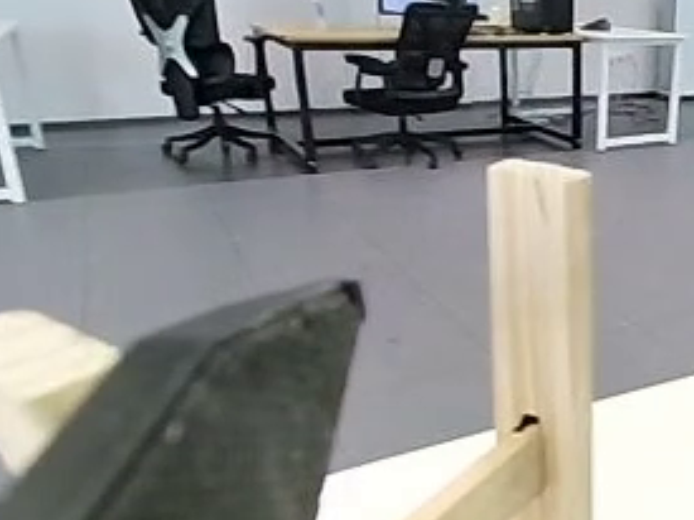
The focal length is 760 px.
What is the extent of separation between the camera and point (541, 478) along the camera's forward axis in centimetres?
25.5

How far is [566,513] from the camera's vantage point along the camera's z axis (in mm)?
261

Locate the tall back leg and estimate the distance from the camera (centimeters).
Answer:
(543, 425), 25.4 centimeters

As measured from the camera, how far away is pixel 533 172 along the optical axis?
23.6 cm

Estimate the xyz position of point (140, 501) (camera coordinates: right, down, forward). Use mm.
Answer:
(-15, 19, 66)

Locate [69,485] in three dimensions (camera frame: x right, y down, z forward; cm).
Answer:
(-2.0, 1.7, 6.5)

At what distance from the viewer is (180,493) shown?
0.069 m

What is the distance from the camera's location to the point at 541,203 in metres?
0.235

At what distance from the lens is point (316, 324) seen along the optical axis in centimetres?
9.3

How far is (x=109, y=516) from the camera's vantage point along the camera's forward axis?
0.063 metres

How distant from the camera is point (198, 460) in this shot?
71 millimetres
